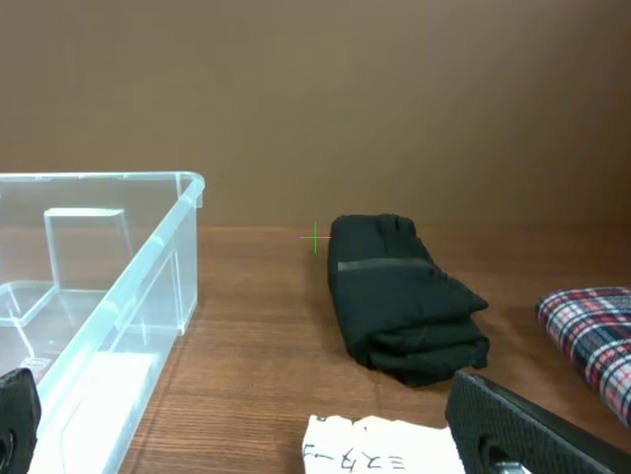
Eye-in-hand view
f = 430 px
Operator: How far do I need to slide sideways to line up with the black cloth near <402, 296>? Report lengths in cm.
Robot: right by 12.6
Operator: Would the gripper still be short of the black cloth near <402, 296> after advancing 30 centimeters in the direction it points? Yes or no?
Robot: no
